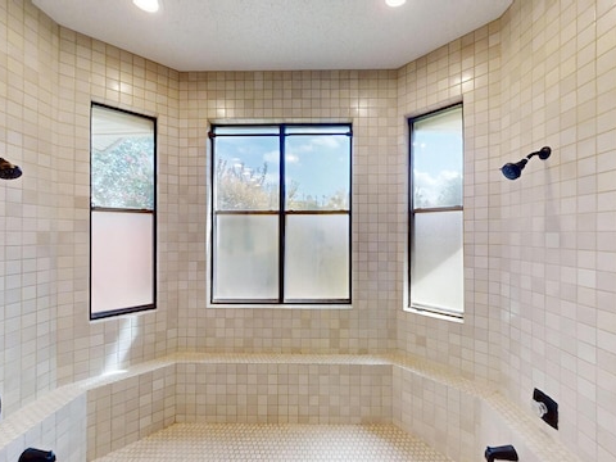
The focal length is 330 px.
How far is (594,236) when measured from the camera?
128 centimetres

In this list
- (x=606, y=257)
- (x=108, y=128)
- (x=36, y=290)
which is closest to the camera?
(x=606, y=257)

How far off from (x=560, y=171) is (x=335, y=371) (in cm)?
176

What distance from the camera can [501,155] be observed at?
6.30 feet

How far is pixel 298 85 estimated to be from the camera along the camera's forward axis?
8.19 ft

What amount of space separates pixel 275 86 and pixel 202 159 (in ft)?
2.54

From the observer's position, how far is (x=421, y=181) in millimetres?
2416

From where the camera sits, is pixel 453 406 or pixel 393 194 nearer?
pixel 453 406

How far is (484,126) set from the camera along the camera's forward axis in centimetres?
201

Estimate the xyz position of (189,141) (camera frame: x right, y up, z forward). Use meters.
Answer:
(-0.89, 0.67, 2.52)

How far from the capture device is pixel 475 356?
80.0 inches

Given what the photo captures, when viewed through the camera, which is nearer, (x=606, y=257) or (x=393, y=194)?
(x=606, y=257)

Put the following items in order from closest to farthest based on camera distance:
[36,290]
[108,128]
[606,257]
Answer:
[606,257], [36,290], [108,128]

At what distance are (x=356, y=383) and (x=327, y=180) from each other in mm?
1479

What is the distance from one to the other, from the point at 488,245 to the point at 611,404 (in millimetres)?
943

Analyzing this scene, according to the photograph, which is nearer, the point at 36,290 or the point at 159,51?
the point at 36,290

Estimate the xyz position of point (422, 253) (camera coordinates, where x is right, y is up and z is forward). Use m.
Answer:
(0.83, -0.16, 2.40)

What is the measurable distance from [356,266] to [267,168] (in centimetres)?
101

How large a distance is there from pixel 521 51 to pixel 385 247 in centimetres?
139

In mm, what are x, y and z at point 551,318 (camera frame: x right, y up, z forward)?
(1114, -402, 1519)

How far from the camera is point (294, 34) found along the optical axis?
2.06 m

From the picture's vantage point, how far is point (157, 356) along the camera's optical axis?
2.40 m

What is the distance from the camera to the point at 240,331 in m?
2.50
